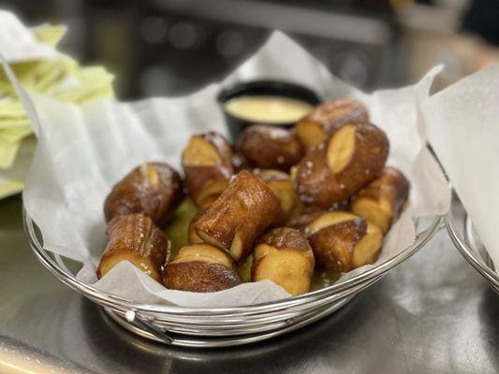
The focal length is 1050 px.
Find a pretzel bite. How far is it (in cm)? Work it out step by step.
Position in the image: (342, 165)
Opposite edges: (300, 197), (384, 133)
Span in pixels = √((384 - 300)² + (197 - 133)²) = 106 px
Physical span ≈ 6.3 cm
Distance = focal length · physical span / span in pixels = 1050 · 6.3 / 106 = 62.4 cm
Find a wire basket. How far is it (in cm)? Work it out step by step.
Position in the image: (226, 318)
Opposite edges: (63, 281), (431, 237)
Span in pixels = √((431 - 63)² + (281 - 237)²) = 371 px
Physical span ≈ 18.8 cm
Distance = focal length · physical span / span in pixels = 1050 · 18.8 / 371 = 53.2 cm
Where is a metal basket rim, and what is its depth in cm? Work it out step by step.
Position in the image: (219, 310)
Opposite edges: (59, 280), (432, 235)
Span in pixels = √((432 - 59)² + (280 - 235)²) = 376 px
Physical span ≈ 18.8 cm
Distance = focal length · physical span / span in pixels = 1050 · 18.8 / 376 = 52.5 cm
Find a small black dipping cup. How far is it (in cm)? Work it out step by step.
Position in the image: (260, 92)
Opposite edges: (222, 109), (311, 90)
Span in pixels = √((311 - 222)² + (109 - 90)²) = 91 px
Physical span ≈ 7.0 cm
Distance = focal length · physical span / span in pixels = 1050 · 7.0 / 91 = 80.8 cm
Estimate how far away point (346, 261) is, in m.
0.571
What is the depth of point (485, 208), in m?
0.560
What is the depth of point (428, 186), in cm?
62.3
